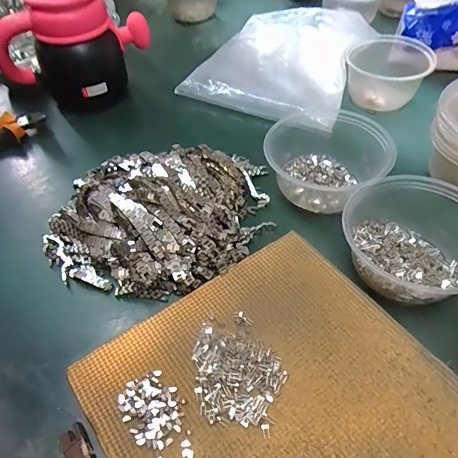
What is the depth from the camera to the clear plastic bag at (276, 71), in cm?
60.9
